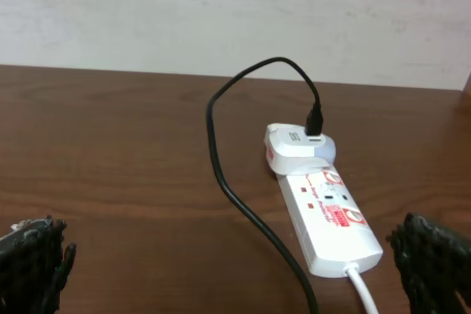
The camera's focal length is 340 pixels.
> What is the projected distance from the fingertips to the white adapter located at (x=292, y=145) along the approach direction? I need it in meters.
about 0.234 meters
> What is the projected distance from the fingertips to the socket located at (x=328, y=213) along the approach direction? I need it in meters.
about 0.172 meters
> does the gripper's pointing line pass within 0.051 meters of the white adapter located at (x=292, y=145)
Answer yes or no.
no
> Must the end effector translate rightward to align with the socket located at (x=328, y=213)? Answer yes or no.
yes
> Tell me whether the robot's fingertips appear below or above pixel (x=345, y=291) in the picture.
above
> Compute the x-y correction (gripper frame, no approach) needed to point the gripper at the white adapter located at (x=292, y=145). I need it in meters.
0.071 meters to the right, 0.089 meters down
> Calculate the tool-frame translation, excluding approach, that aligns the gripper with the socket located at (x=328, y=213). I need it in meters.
0.096 meters to the right, 0.126 meters down
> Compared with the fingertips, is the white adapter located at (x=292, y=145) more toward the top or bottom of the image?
top
